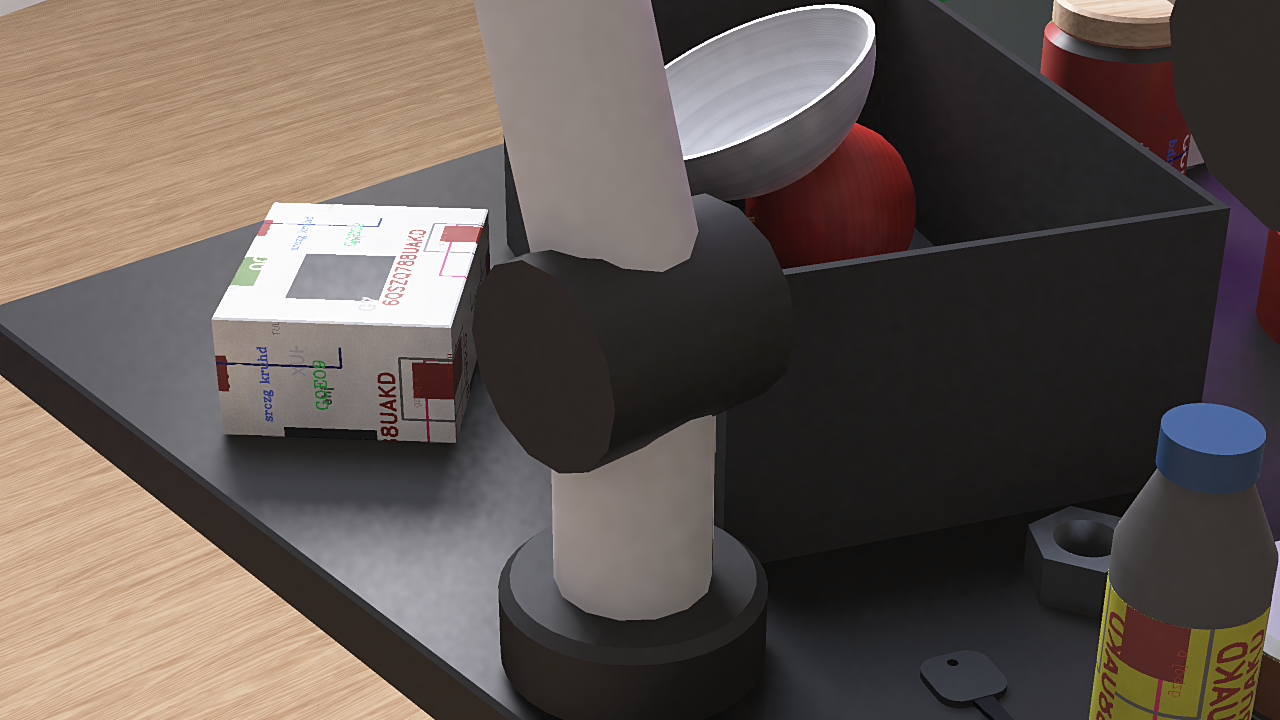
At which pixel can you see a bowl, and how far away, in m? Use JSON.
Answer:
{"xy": [765, 91], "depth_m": 0.972}

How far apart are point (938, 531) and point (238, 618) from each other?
1510 millimetres

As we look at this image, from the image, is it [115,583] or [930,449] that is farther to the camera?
[115,583]

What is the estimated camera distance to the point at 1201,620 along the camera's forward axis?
622mm

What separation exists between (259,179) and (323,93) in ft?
1.182

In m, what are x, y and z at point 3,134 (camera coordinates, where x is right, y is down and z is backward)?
(-1.013, -0.359, -3.367)

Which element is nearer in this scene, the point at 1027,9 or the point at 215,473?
the point at 215,473

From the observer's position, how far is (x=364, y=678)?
2.122 meters

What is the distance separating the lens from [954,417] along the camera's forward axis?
793mm

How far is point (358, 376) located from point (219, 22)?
3.107 metres

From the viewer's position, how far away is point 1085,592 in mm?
761

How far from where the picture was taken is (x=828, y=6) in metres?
0.948

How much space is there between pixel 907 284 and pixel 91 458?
6.213 ft

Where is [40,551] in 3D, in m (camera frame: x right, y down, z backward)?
(-0.658, 0.210, -2.321)

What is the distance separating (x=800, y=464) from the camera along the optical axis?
2.559ft

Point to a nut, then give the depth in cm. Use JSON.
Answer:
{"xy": [1070, 559], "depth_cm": 76.2}

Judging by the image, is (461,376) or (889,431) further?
(461,376)

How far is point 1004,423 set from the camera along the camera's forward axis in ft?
2.633

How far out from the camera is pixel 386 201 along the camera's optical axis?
108.5 centimetres
